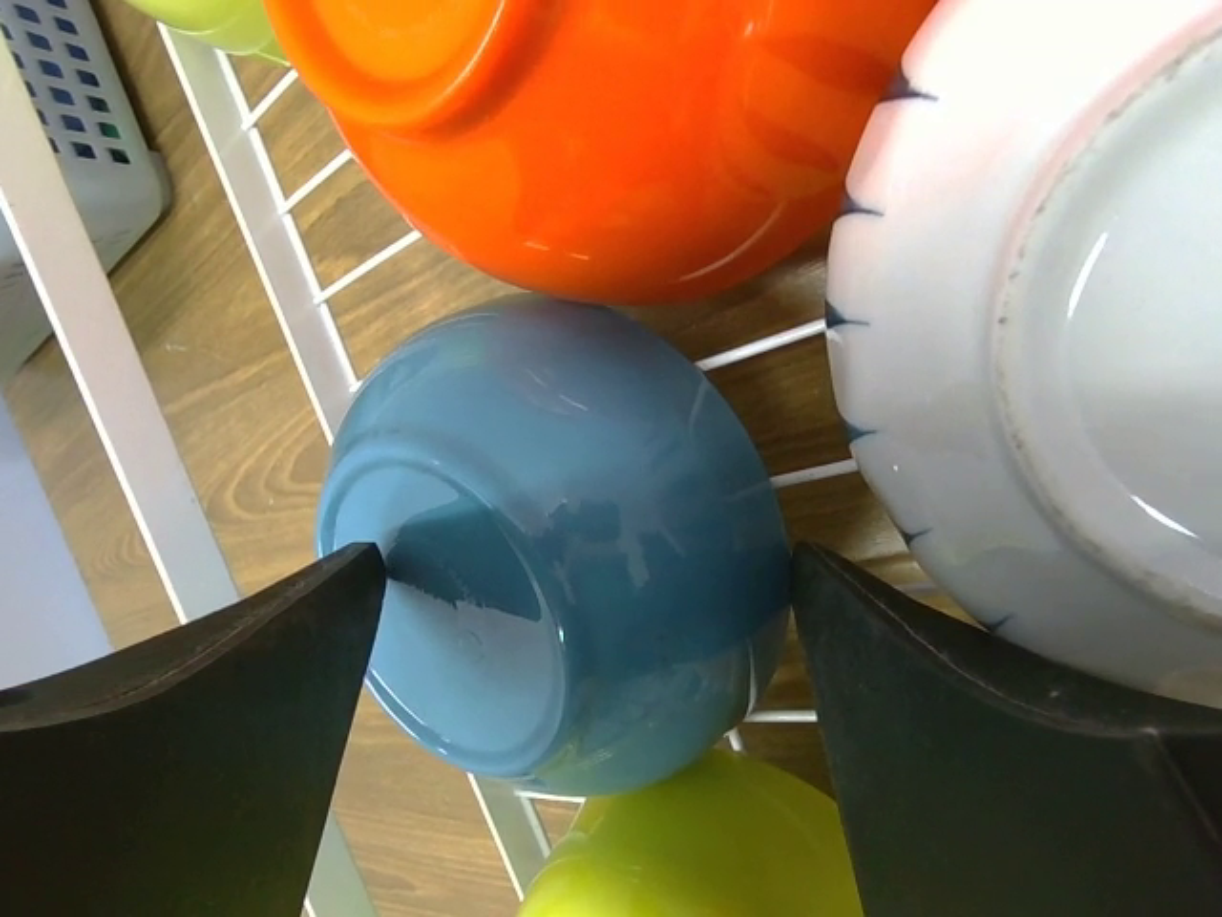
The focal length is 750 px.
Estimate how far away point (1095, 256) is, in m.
0.07
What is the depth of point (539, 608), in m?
0.13
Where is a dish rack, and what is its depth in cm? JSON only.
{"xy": [251, 230], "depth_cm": 20.3}
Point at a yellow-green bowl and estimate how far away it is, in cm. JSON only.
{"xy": [688, 862], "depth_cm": 15.0}
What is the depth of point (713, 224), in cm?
11.6
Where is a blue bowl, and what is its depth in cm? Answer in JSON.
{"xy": [556, 554], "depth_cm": 12.5}
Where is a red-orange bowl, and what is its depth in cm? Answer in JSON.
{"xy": [611, 134], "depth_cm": 9.9}
